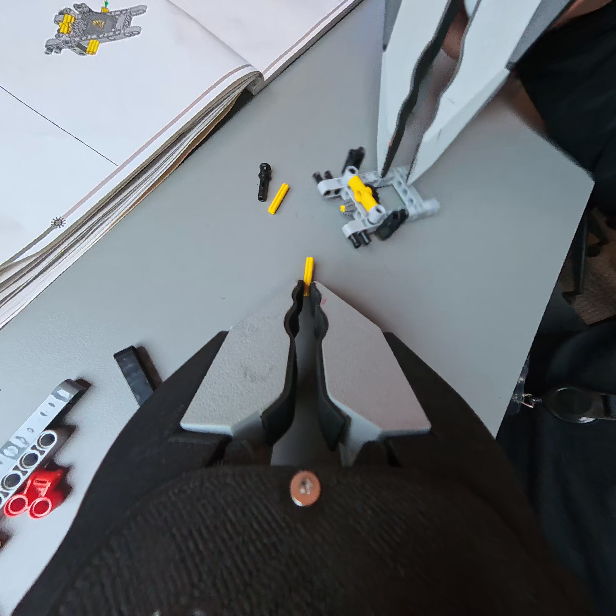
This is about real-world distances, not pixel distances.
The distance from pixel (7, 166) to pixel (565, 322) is 52 cm.
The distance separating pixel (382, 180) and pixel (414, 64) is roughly 6 cm.
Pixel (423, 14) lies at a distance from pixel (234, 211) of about 14 cm.
